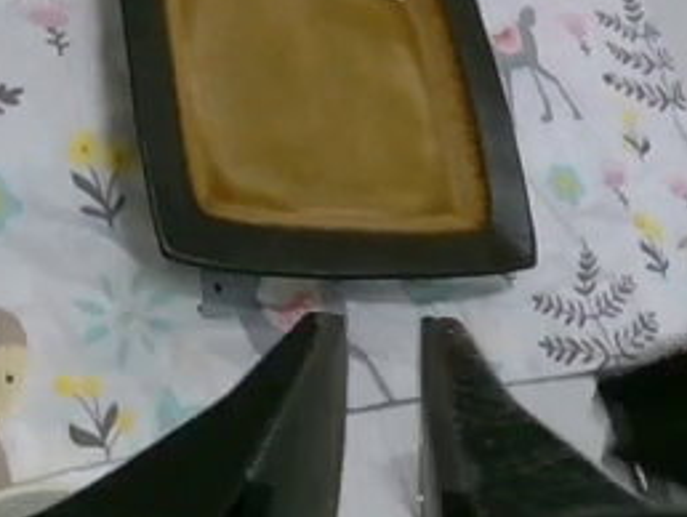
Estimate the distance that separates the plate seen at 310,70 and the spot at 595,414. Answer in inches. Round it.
Roughly 9 in in a straight line.
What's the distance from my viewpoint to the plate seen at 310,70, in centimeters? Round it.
Around 49 cm.
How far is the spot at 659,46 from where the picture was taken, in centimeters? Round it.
About 66 cm.
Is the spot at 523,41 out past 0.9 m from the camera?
No.
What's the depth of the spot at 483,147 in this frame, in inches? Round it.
Its depth is about 20 in.
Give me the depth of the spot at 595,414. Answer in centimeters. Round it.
About 51 cm from the camera.
